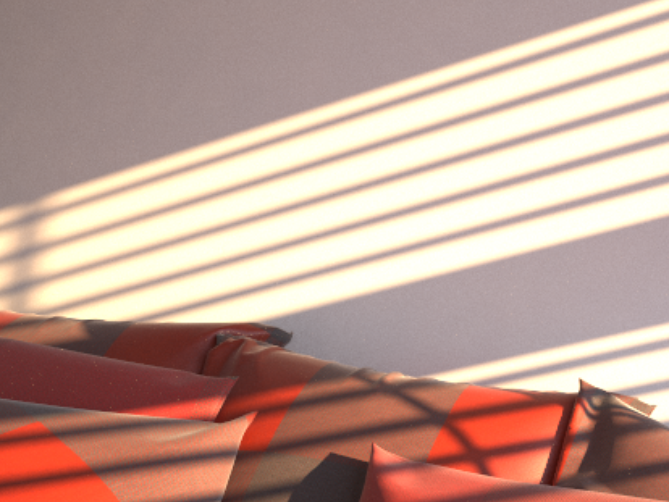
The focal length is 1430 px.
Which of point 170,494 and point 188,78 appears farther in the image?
point 188,78

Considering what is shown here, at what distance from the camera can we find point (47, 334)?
2.58 m

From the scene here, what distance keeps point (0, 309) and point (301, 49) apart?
33.6 inches

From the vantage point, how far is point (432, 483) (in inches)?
76.6

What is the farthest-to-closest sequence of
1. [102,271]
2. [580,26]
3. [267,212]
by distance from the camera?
1. [102,271]
2. [267,212]
3. [580,26]

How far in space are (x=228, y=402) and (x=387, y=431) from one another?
12.1 inches

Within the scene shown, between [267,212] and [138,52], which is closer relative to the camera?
[267,212]

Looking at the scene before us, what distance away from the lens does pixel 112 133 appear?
9.51ft

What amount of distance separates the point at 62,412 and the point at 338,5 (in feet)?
3.14

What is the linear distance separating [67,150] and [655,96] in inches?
48.3

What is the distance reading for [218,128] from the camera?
9.10 feet

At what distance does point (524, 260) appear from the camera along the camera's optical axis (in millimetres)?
2435

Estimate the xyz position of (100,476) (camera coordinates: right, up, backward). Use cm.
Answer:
(-33, -32, -202)

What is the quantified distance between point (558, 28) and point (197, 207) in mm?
782

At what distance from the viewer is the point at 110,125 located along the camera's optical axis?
2903mm

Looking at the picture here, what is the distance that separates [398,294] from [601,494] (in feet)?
2.63

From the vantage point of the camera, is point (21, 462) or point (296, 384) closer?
point (21, 462)

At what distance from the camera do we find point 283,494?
2.12 m

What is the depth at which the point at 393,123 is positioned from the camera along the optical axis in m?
2.59

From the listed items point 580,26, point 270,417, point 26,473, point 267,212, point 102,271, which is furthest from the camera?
point 102,271

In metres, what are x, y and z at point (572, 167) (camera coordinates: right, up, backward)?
(0.40, 0.14, -2.41)

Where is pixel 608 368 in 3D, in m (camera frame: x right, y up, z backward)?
(0.45, -0.20, -2.34)

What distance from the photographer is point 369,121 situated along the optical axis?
2612 mm
